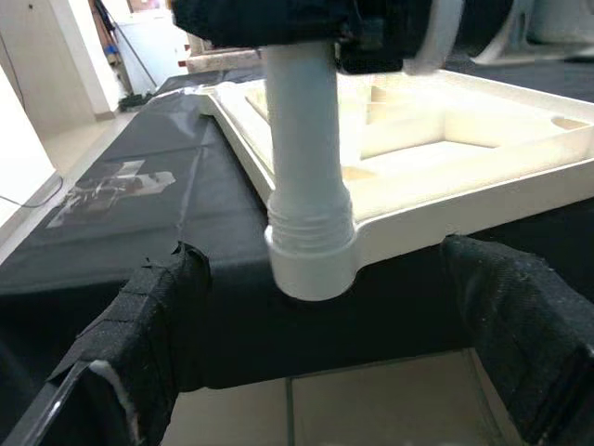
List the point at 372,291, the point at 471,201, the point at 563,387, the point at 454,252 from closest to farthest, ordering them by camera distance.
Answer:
the point at 563,387 < the point at 454,252 < the point at 471,201 < the point at 372,291

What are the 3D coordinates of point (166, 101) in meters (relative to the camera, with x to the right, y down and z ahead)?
(-0.266, -0.244, 0.764)

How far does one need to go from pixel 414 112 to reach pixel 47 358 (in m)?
0.42

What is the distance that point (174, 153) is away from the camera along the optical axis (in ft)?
1.64

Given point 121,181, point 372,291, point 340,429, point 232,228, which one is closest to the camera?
point 372,291

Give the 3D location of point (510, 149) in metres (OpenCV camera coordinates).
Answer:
(0.143, -0.049, 0.251)

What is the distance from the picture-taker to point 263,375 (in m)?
0.30

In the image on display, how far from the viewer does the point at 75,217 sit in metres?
0.37

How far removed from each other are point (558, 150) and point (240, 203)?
0.847 feet

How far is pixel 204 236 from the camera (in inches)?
12.36

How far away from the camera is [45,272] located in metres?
0.29

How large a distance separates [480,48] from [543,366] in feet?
0.42

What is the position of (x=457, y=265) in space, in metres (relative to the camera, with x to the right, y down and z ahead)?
(0.041, 0.011, 0.097)

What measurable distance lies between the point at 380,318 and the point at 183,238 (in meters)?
0.17

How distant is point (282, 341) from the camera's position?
0.940ft

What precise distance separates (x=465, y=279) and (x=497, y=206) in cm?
16.8

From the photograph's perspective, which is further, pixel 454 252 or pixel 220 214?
pixel 220 214

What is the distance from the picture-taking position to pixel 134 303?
0.231ft

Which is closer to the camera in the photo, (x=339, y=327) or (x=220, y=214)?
(x=339, y=327)

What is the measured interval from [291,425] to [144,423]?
0.88 m

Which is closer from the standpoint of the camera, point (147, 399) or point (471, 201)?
point (147, 399)

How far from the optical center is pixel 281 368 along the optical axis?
11.63 inches

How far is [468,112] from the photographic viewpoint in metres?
0.41
